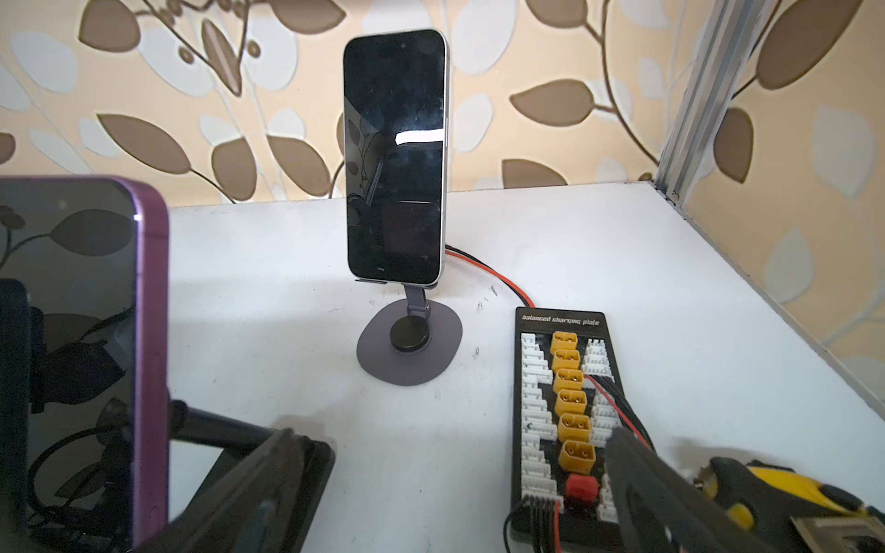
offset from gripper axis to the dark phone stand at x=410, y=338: left by 3 centimetres; down by 7 centimetres
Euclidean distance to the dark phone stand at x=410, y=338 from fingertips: 16 centimetres
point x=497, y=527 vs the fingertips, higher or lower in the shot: lower
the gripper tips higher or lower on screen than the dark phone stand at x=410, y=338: lower
